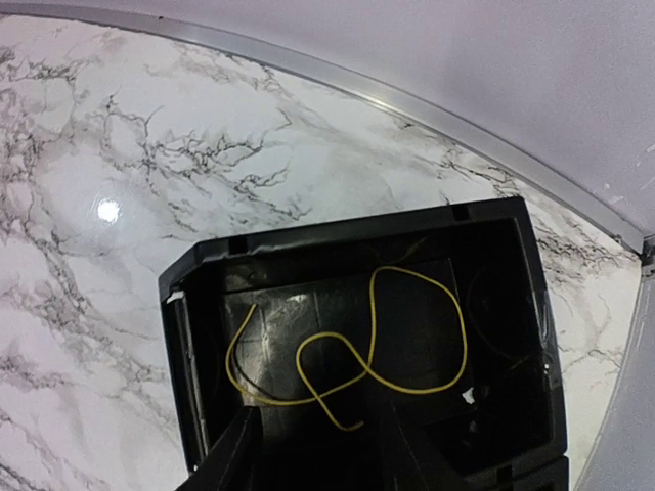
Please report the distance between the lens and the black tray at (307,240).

13.4 cm.

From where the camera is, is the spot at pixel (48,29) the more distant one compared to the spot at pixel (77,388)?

Yes.

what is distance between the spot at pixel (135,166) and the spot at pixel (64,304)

11.1 cm.

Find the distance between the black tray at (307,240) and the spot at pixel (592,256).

22.6 cm.

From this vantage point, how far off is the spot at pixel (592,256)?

21.3 cm.

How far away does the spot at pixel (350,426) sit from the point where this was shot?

18.3 cm.

